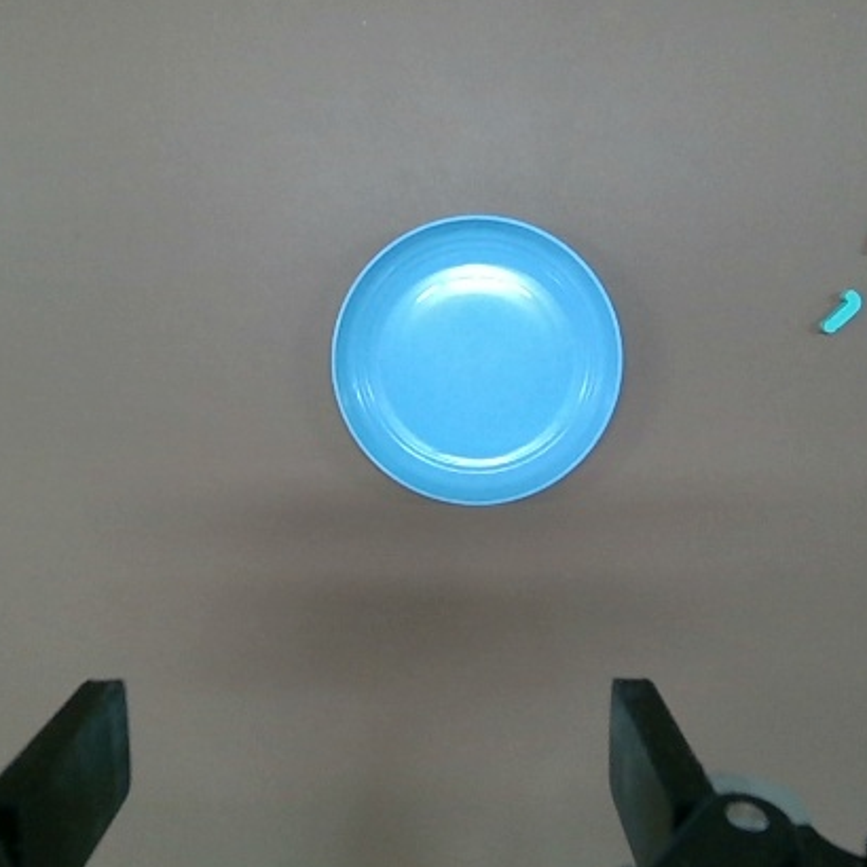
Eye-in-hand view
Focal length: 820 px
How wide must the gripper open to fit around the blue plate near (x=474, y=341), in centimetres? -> 19.6 cm.
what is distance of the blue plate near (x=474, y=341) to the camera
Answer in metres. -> 0.572 m.
